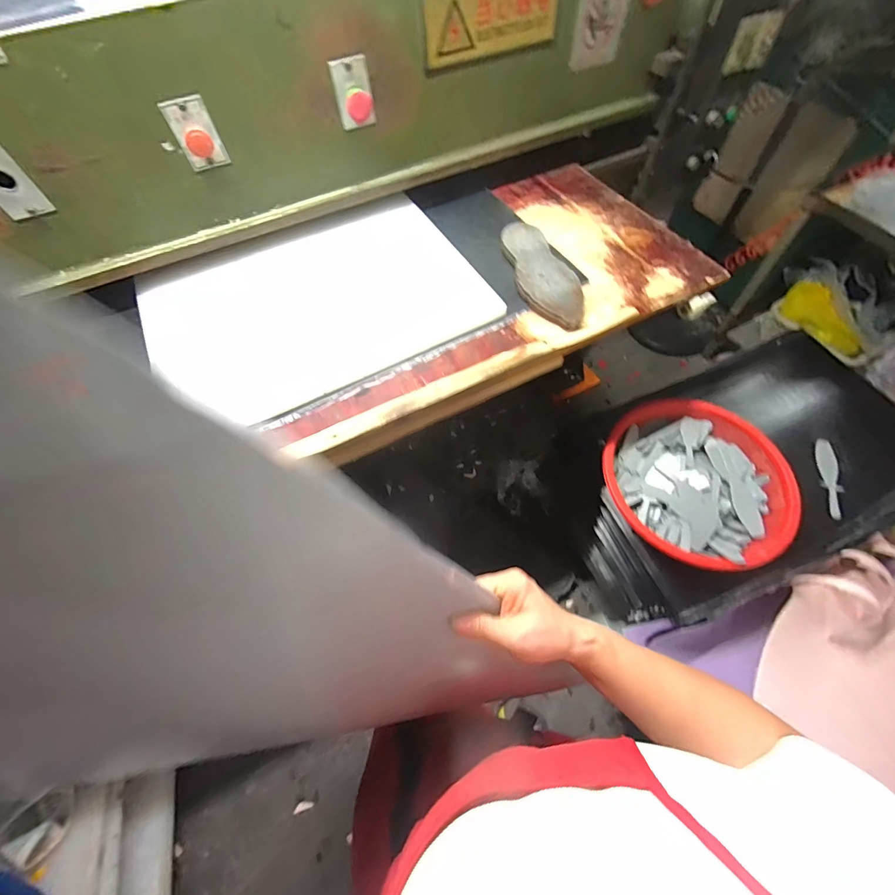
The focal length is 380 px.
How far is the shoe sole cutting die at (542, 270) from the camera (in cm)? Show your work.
Edges: (501, 231), (582, 325)
True size ≈ 23.5 cm
Apparent size = √((582 - 501)² + (325 - 231)²) = 124 px
Depth = focal length × true size / apparent size = 380 × 23.5 / 124 = 72.0 cm
